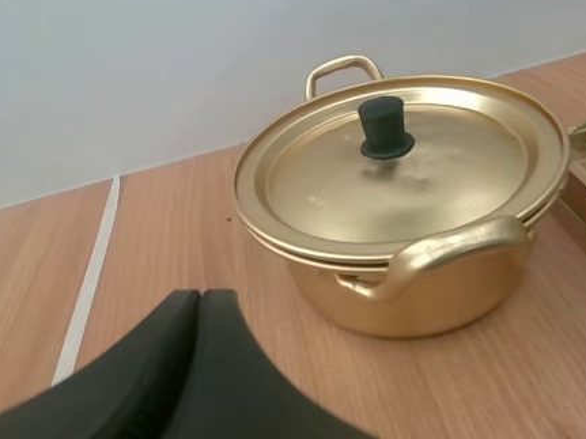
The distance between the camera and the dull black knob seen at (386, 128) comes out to 26.3 cm.
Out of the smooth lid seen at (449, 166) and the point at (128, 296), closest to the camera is the smooth lid seen at (449, 166).
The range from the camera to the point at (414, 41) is 45.2 cm.
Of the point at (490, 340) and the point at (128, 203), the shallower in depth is the point at (490, 340).
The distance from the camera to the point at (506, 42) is 46.4 cm.
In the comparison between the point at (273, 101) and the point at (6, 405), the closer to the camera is the point at (6, 405).
